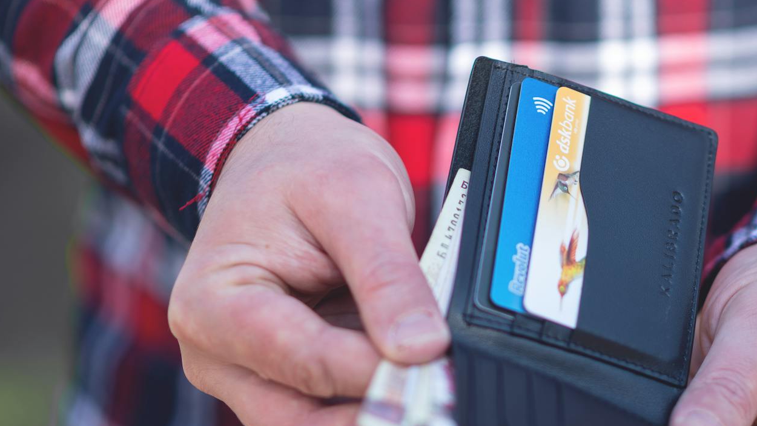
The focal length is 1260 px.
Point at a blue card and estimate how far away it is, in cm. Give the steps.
Location: (522, 193)
Endpoints: (505, 307), (538, 81)
Span in pixels = √((538 − 505)² + (307 − 81)²) = 228 px
Real span ≈ 8.5 cm
Depth = focal length × real span / span in pixels = 1260 × 8.5 / 228 = 47.0 cm
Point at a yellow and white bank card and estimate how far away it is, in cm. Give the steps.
Location: (559, 217)
Endpoints: (552, 320), (571, 89)
Span in pixels = √((571 − 552)² + (320 − 89)²) = 232 px
Real span ≈ 8.6 cm
Depth = focal length × real span / span in pixels = 1260 × 8.6 / 232 = 46.7 cm
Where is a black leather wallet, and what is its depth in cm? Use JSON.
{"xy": [593, 374], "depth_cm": 46.1}
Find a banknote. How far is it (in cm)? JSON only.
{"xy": [431, 383], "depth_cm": 41.7}
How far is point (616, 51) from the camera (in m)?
0.572
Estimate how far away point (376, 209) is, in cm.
42.7
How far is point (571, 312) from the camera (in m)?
0.461
